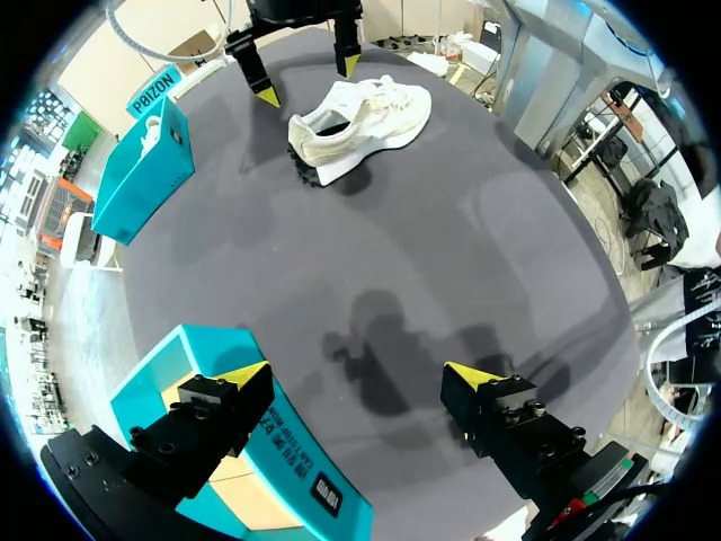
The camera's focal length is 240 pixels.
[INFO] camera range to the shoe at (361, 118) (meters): 0.289
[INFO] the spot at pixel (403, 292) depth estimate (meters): 0.322
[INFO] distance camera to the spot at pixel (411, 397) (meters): 0.288
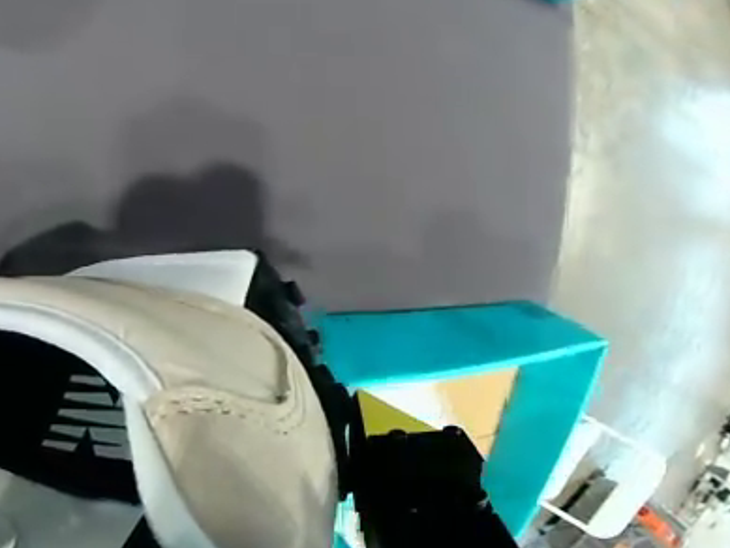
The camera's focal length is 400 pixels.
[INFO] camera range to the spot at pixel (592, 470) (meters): 2.453
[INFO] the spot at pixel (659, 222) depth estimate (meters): 1.844
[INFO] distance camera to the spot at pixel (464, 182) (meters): 0.420
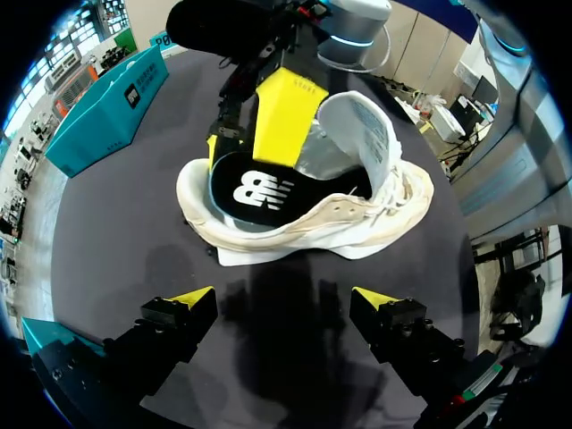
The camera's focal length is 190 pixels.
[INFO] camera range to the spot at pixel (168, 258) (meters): 0.209
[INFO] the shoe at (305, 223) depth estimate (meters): 0.124
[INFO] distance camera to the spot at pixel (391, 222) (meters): 0.161
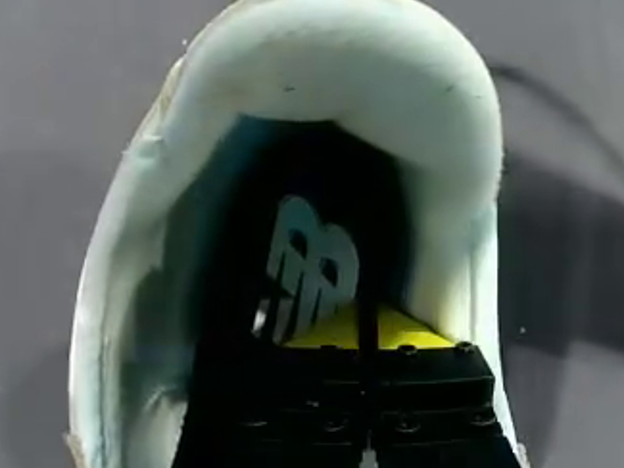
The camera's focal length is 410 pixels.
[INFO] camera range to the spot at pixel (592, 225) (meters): 0.179
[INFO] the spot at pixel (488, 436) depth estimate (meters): 0.068
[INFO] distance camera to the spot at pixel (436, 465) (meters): 0.063
